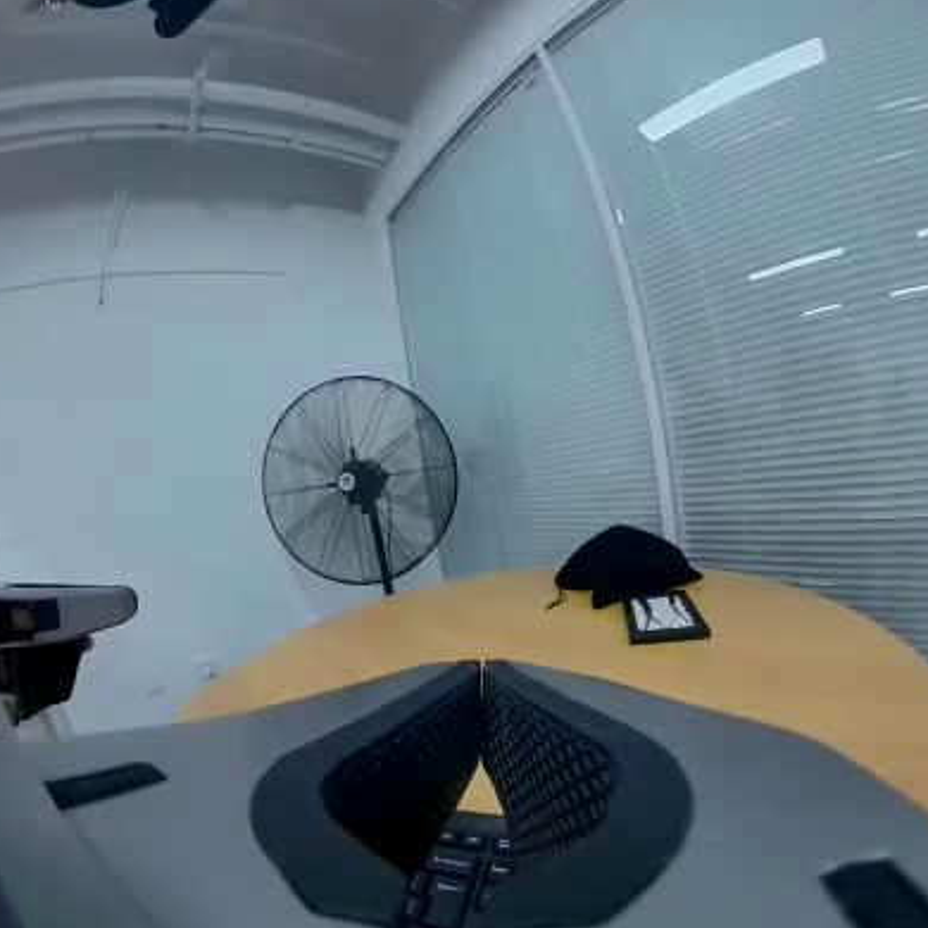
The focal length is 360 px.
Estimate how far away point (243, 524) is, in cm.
127.4
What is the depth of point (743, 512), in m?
0.682
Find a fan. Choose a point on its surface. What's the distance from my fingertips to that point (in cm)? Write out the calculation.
Where the fingertips would meet: pixel (472, 644), depth ≈ 10.7 cm
Fan: pixel (360, 469), depth ≈ 126.8 cm
Ahead = object depth - fingertip depth = 126.8 - 10.7 = 116.1 cm
Right of the fingertips ≈ -48.0 cm
Down from the fingertips ≈ -7.2 cm
Distance = √(ahead² + right² + down²) = √(116.1² + (-48.0)² + (-7.2)²) = 125.8 cm
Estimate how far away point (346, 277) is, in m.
1.655
